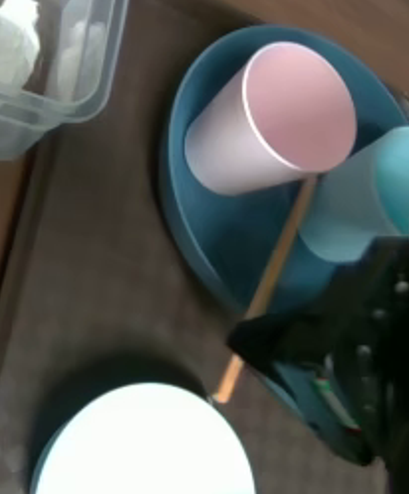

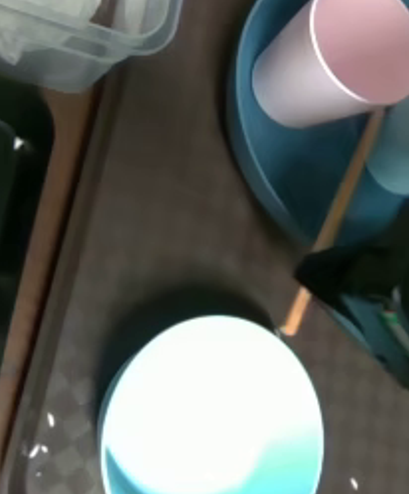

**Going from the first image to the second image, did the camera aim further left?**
Yes

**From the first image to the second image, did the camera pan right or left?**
Left

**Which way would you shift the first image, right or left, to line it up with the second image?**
Right

